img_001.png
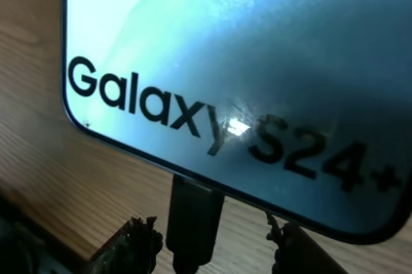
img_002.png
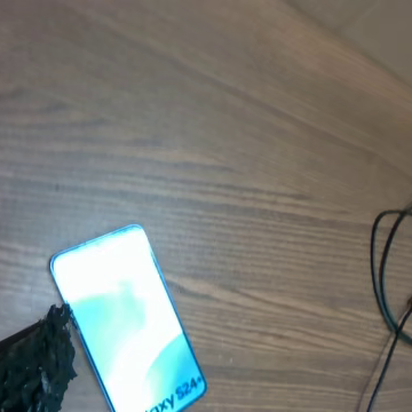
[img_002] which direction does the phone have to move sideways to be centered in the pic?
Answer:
right
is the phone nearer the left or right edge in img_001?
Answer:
right
